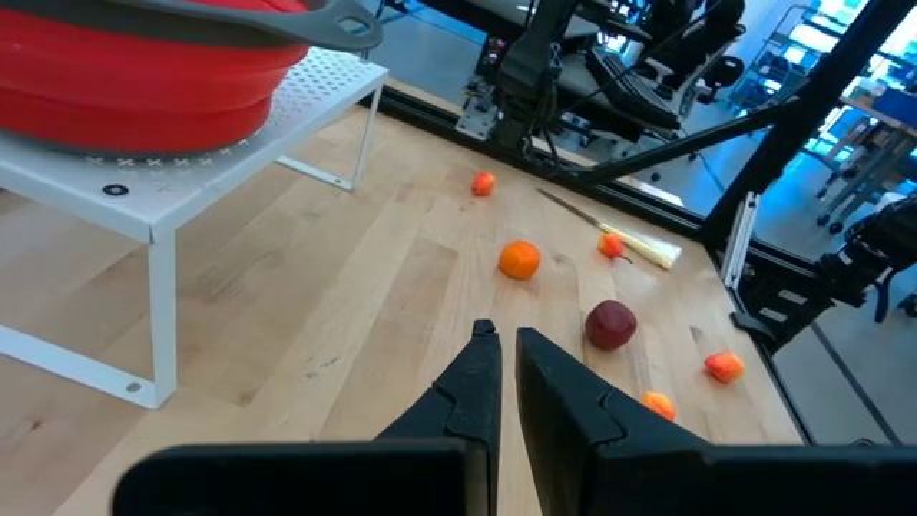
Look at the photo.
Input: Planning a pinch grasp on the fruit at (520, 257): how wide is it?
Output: roughly 4.2 centimeters
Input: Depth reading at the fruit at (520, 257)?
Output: roughly 48.3 centimeters
